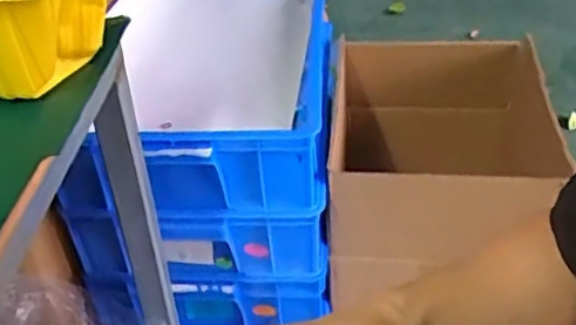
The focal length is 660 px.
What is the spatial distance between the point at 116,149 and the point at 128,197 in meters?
0.080

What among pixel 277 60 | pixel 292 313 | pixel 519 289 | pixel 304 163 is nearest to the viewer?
pixel 519 289

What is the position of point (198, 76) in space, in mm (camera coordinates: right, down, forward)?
(-167, -160, 1238)

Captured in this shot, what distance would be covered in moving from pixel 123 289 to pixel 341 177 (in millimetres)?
407

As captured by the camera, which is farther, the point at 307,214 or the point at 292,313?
the point at 292,313

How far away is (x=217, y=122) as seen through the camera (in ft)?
4.217

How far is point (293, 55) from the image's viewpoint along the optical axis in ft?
4.372

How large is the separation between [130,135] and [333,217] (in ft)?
1.202

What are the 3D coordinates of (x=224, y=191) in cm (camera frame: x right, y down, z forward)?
(-8.9, 4.1, 93.3)

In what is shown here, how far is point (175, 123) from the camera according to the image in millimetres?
1248

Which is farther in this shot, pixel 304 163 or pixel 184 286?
pixel 184 286

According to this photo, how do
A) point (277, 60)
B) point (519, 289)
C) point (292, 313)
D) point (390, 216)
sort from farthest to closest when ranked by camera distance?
point (277, 60) > point (292, 313) > point (390, 216) > point (519, 289)

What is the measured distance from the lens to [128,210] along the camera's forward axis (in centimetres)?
90.4

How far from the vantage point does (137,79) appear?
1162mm

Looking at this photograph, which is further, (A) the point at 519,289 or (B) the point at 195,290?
(B) the point at 195,290

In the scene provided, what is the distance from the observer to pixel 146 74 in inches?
45.90

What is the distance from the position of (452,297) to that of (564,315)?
0.080 metres

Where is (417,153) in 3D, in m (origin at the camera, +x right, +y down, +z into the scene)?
(0.283, -0.021, 1.446)

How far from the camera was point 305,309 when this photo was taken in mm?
1115

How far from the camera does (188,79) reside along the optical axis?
1.236 metres

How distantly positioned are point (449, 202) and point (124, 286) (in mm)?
544

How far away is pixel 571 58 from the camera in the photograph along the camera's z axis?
2.098m

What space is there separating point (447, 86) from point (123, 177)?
0.792 meters
